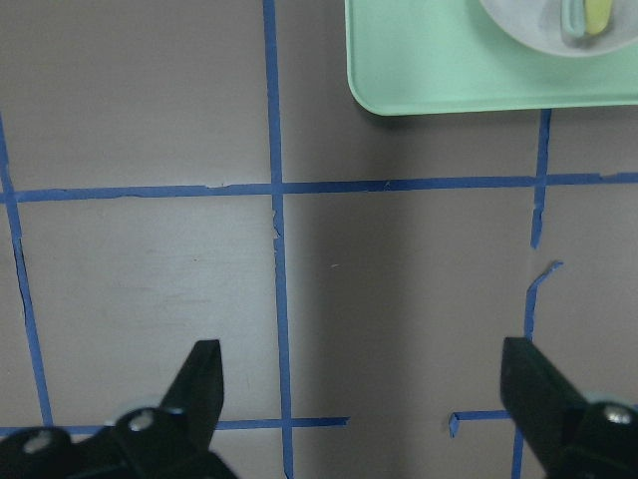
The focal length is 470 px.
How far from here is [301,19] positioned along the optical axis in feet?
1.276

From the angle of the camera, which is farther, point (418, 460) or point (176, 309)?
point (418, 460)

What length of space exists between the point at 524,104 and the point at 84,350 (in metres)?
0.464

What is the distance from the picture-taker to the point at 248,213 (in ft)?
1.385

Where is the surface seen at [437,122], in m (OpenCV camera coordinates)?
(0.097, -0.102, 0.410)

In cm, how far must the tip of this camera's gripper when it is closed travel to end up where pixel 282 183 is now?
27.8

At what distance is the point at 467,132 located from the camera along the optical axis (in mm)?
412

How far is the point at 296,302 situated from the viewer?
442 mm

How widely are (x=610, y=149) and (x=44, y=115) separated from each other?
49.9cm

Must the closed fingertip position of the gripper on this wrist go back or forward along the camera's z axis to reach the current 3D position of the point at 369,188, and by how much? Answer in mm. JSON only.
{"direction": "forward", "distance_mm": 261}

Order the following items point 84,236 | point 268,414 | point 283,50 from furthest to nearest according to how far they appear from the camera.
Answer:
point 268,414 > point 84,236 > point 283,50

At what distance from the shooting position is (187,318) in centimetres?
44.1

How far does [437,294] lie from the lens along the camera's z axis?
44.4cm

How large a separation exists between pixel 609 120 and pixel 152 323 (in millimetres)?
457

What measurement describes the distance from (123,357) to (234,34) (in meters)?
0.315

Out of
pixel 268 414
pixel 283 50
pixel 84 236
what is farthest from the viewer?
pixel 268 414

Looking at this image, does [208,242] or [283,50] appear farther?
[208,242]

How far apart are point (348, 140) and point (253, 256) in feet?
0.448

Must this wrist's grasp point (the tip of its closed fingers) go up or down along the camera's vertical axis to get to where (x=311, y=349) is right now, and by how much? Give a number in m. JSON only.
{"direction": "down", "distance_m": 0.070}

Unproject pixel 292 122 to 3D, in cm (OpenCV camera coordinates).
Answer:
(-3.0, -10.1, 40.7)

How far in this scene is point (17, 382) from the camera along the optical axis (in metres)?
0.452

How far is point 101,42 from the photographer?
389 mm

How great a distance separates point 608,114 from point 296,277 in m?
0.316

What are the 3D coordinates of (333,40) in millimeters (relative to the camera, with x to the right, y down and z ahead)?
(5, -166, 393)

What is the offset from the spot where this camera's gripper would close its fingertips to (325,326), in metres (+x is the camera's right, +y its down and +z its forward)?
(-0.013, 0.047, 0.289)

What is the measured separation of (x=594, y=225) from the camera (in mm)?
433

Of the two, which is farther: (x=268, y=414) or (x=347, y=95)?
(x=268, y=414)
